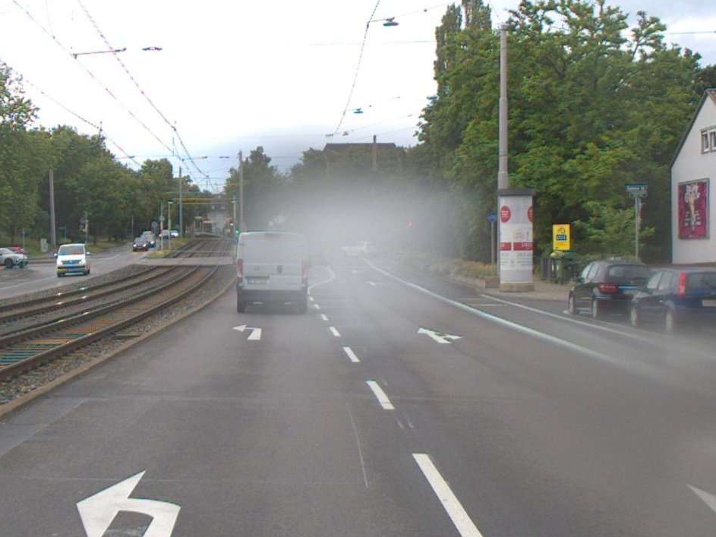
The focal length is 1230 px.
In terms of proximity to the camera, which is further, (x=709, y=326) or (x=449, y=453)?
(x=709, y=326)

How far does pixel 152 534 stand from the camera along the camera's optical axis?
6.96 meters

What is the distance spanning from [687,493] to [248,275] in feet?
84.0

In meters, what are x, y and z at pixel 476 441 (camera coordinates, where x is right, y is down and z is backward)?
(1.04, 1.46, -10.95)

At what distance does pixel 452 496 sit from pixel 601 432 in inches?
155

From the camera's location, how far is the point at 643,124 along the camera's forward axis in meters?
63.6

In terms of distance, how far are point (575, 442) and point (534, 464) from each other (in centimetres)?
141

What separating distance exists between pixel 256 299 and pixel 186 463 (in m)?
24.3

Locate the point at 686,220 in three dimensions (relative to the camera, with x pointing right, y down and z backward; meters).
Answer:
(15.99, -2.22, -61.49)

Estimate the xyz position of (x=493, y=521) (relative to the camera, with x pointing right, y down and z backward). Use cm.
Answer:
(81, 145, -747)

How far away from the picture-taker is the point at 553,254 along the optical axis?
2397 inches

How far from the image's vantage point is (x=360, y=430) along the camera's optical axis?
11.5 meters

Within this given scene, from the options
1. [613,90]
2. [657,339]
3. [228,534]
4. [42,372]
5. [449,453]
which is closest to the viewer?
[228,534]

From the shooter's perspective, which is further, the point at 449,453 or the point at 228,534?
the point at 449,453

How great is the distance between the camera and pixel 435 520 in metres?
7.53

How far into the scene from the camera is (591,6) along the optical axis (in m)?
69.6

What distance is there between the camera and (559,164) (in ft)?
219

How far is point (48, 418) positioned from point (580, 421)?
17.4ft

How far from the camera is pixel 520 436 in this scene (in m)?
11.2

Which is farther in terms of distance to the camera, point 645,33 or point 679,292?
point 645,33

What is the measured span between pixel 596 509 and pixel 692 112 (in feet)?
206

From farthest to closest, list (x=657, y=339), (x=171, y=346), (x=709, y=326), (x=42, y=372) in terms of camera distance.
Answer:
(x=709, y=326)
(x=657, y=339)
(x=171, y=346)
(x=42, y=372)

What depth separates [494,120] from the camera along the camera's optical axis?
67.6m
